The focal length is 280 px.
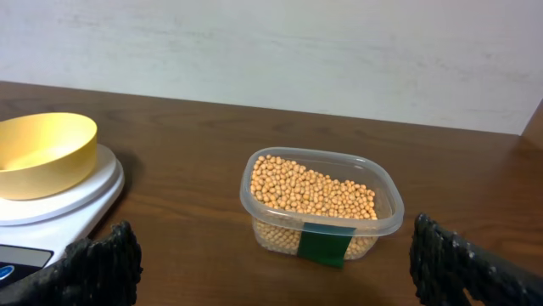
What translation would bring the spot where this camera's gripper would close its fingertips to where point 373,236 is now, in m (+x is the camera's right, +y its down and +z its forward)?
(0.092, 0.040, 0.146)

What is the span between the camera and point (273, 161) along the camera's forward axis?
1.030 ft

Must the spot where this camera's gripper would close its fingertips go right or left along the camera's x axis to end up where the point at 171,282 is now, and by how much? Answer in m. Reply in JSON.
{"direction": "left", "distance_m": 0.090}

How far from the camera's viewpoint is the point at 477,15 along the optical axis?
20.47 inches

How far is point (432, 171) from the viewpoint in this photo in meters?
0.45

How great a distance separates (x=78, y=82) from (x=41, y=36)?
0.339ft

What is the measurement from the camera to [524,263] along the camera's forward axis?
30.3 centimetres

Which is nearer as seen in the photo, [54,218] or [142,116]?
[54,218]

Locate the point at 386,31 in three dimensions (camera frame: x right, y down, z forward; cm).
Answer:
(23.2, -23.7, 53.9)

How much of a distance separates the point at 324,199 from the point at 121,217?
23.1 centimetres

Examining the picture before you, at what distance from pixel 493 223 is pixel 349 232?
253mm

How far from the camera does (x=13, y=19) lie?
1.773ft

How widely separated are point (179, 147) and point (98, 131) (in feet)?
0.50

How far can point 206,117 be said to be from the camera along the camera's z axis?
55.2 centimetres

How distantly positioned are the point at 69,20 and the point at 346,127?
0.59m

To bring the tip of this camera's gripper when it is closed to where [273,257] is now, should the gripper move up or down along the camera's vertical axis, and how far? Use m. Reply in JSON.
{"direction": "down", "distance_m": 0.076}

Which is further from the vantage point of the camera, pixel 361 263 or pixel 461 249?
pixel 361 263

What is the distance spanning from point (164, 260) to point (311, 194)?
16.3 centimetres

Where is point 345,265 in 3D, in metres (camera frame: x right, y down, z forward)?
(0.080, 0.118, 0.285)

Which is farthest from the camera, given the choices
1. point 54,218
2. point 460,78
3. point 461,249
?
point 460,78

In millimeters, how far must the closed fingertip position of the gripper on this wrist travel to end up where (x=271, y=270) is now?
197

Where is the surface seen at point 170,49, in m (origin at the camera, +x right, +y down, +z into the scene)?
(-0.202, -0.208, 0.561)

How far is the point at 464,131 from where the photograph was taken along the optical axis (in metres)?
0.60

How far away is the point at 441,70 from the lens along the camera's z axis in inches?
22.62

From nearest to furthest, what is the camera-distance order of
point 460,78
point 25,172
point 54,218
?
1. point 25,172
2. point 54,218
3. point 460,78

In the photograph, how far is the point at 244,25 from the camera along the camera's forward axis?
0.54 m
